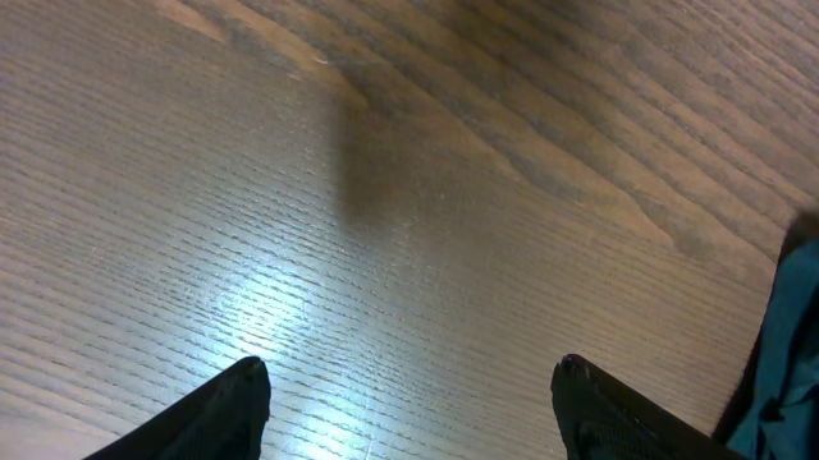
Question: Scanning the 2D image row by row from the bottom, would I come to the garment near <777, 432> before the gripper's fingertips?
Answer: Yes.

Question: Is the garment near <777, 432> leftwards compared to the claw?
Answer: No.

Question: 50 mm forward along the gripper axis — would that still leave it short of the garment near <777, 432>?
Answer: Yes.

